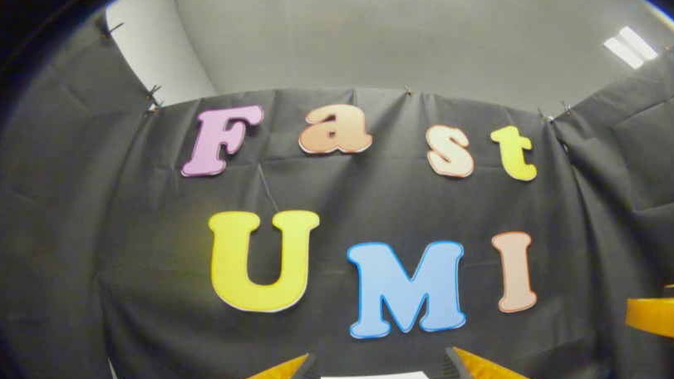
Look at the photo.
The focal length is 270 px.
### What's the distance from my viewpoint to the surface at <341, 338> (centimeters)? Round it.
About 62 cm.

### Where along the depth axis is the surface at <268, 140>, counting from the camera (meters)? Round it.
I'd estimate 0.96 m.

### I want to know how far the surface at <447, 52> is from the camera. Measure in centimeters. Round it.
Its depth is about 193 cm.

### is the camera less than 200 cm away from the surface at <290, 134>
yes

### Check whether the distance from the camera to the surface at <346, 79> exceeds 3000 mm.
no

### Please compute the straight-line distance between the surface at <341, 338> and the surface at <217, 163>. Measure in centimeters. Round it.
approx 79 cm

